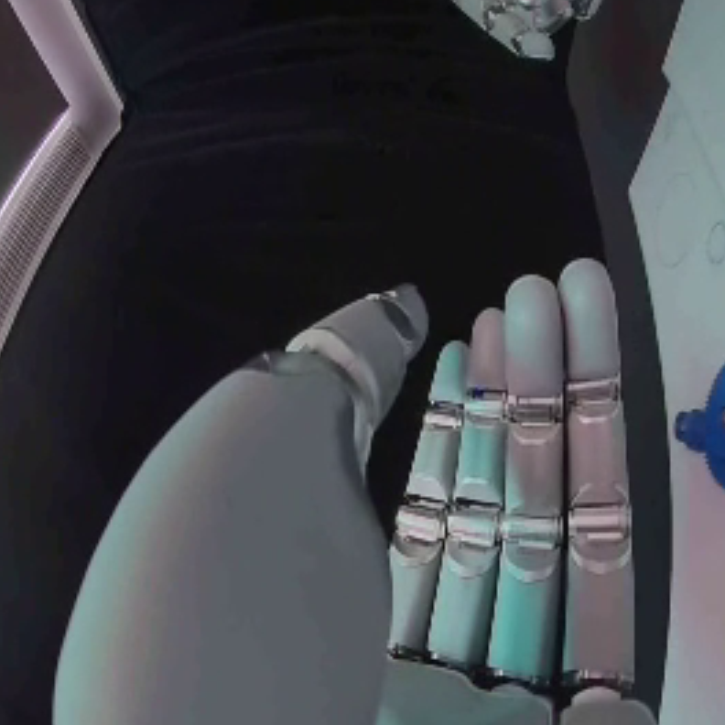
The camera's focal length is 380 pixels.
Could you tell me how far apart the point at 594,75 and the point at 262,45 really are? In centimetres, please. Roughly is fine. Leave out the unit. 121
Could you tell me how far apart the point at 676,363 and the point at 188,193 really are? In centimetres, please. Roughly is fine. Leave out the unit. 121
Could you tell me how far apart the point at 380,122 and the point at 498,130 really are? In centimetres, please. Roughly is fine. Leave out the unit. 31
Depth of the point at 188,193 from the viewer? In centimetres, please. Roughly is fine. Leave out the unit. 105
How much farther into the scene does the point at 498,130 lie than the point at 676,363? In centimetres, please. Roughly is fine. Leave out the unit. 67
What distance separates the point at 594,75 from the camera? In centimetres, please. Roughly is fine. Leave out the unit. 42
Please verify whether the lens is less than 70 centimeters from the point at 380,122. (yes/no) No
